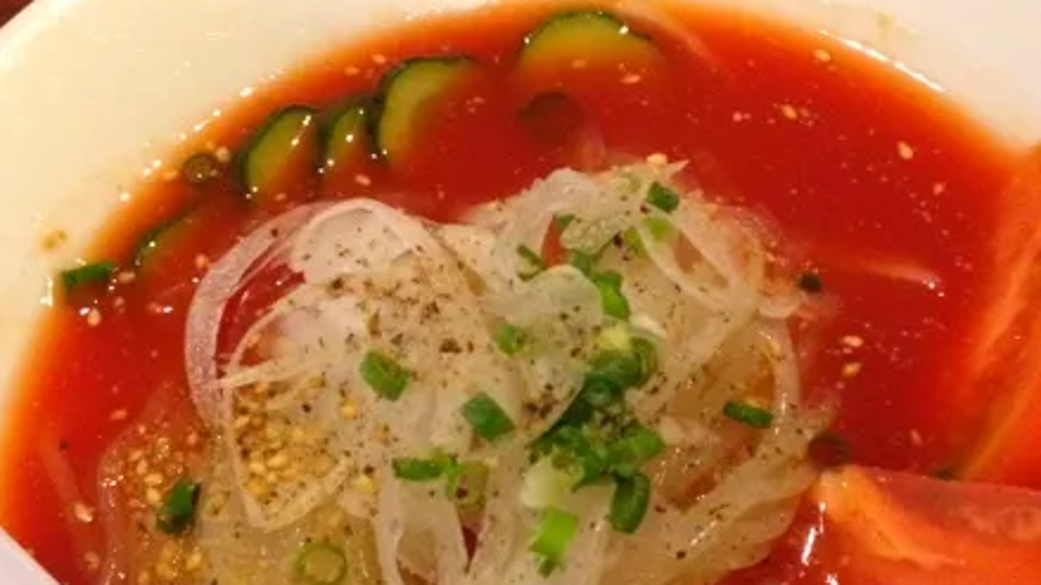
Camera distance of the glass noodle located at (x=468, y=470)?
326 mm.

What distance separates the red tomato broth located at (x=876, y=363) from the glass noodle located at (x=468, y=470)?
68 mm.

